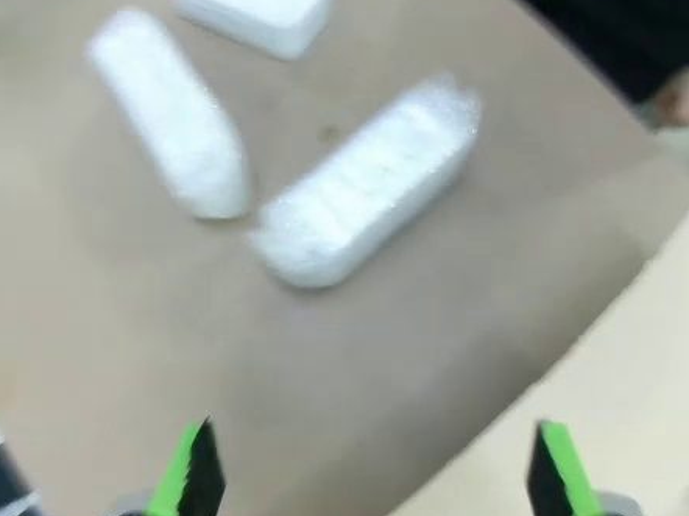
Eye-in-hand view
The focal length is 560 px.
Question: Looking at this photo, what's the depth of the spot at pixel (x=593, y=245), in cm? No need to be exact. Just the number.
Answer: 42

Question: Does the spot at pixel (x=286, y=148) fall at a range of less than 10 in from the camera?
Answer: no

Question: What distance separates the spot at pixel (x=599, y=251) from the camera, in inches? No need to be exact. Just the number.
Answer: 17

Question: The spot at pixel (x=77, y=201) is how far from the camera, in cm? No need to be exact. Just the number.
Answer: 42

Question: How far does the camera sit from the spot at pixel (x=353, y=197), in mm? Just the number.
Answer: 340

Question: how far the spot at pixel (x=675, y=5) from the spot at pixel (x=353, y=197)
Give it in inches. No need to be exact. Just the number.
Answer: 16

